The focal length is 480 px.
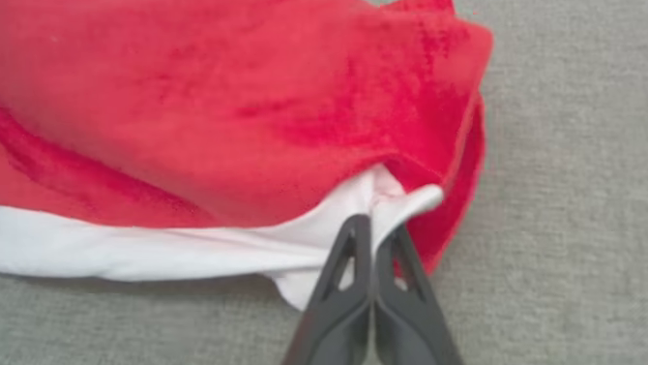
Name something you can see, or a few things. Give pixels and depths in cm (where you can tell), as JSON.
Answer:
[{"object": "garment", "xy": [148, 82], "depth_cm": 15.1}, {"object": "white band", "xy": [50, 242]}]

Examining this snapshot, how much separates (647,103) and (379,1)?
0.122 meters

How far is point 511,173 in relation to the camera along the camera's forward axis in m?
0.149

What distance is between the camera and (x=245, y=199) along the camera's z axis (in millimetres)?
137

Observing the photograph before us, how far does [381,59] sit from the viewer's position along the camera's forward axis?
0.452 ft

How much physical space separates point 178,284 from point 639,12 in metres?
0.207

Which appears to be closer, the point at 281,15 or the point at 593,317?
the point at 593,317

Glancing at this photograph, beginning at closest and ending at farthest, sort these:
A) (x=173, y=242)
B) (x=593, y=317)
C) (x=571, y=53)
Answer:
(x=593, y=317) < (x=173, y=242) < (x=571, y=53)

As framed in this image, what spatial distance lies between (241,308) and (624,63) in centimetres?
16.3

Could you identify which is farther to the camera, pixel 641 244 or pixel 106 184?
pixel 106 184

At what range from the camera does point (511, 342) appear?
12.0cm

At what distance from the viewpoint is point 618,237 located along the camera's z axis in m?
0.129

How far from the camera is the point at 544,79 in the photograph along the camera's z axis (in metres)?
0.171

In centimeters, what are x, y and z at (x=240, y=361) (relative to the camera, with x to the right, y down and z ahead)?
(-2.3, 5.0, 13.3)

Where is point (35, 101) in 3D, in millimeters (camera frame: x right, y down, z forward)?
(-89, -25, 156)

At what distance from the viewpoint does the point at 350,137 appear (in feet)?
0.446

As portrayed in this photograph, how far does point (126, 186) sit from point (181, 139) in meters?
0.028

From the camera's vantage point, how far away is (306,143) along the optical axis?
0.138 m
